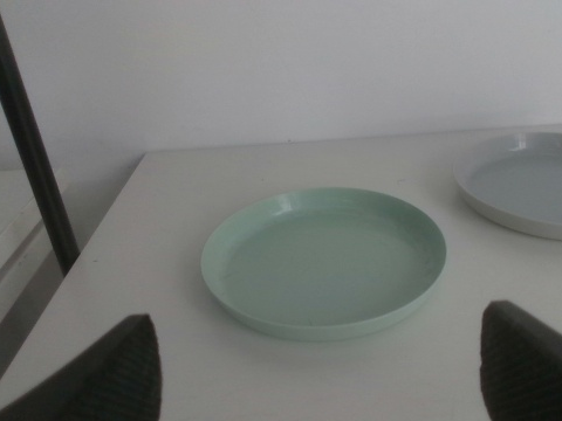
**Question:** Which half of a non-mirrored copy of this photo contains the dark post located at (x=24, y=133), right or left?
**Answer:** left

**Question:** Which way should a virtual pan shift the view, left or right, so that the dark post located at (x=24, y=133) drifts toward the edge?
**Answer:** right

